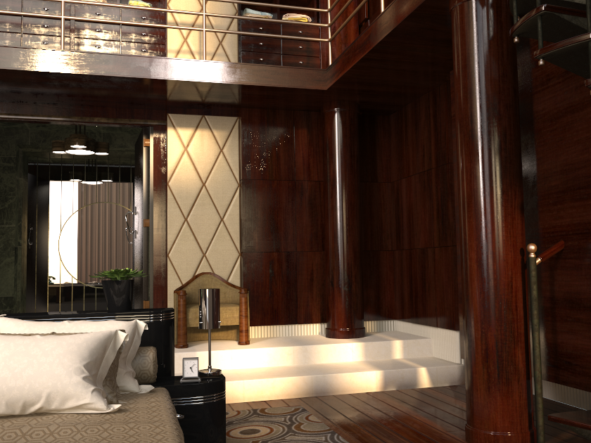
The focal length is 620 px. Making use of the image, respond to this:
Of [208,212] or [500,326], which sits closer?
[500,326]

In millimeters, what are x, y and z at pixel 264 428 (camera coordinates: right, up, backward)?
(-164, -1091, -3295)

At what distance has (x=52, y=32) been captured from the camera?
5060mm

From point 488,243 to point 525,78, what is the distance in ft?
3.01

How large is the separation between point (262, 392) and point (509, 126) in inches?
88.4

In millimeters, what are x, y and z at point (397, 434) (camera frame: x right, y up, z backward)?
(518, -1075, -3146)

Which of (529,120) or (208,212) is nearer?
(529,120)

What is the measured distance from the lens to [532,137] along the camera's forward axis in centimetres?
310

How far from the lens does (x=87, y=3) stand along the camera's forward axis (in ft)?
14.4

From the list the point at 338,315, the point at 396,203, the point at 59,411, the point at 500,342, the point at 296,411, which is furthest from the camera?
the point at 396,203

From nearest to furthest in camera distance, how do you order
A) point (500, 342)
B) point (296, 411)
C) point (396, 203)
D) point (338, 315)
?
1. point (500, 342)
2. point (296, 411)
3. point (338, 315)
4. point (396, 203)

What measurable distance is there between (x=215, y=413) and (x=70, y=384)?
806mm

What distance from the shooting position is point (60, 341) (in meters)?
2.16

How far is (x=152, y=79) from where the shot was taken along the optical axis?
447cm

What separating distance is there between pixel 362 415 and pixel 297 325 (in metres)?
1.78

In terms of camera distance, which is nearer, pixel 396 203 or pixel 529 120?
pixel 529 120

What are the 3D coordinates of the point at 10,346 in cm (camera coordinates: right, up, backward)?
(-95, -42, -211)

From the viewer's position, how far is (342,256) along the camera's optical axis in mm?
5001

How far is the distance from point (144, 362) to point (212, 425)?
398 mm

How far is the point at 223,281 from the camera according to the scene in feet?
16.7

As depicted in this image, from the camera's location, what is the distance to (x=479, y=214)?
2930 millimetres

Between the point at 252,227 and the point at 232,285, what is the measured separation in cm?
52

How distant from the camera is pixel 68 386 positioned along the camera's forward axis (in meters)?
2.05
